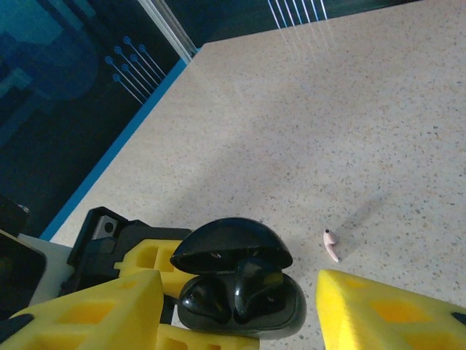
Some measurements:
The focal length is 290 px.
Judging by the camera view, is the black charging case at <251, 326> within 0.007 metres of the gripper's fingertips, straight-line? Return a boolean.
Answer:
false
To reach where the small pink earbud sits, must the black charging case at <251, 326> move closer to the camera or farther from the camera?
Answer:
farther
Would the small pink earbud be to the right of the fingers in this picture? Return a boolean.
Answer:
true
